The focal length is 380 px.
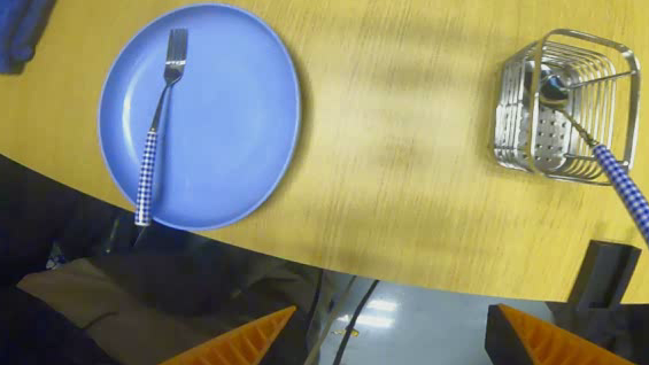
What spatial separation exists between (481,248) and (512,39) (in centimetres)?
21.5

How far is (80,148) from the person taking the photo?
1.185ft

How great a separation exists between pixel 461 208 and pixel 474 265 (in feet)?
0.206

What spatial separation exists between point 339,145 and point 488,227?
15.2cm

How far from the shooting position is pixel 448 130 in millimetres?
295

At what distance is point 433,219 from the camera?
0.307 meters

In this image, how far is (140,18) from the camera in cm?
33.5

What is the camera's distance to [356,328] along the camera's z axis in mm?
1157

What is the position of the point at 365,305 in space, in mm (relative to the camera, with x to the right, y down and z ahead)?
(118, 454, 1143)

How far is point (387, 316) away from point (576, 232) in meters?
0.954

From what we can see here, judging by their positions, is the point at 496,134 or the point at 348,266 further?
the point at 348,266

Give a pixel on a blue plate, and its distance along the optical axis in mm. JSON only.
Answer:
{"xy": [200, 115], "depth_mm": 323}

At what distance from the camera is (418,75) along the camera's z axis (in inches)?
11.55

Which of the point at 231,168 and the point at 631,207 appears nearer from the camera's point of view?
the point at 631,207

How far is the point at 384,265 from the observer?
12.57 inches

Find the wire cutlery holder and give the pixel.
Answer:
(578, 106)

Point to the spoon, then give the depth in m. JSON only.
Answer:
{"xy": [604, 167], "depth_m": 0.185}

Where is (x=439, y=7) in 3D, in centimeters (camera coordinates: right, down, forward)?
(9.2, -17.5, 28.2)

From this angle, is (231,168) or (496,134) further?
(231,168)

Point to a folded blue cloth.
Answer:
[15, 7]

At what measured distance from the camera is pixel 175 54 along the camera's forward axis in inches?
12.55
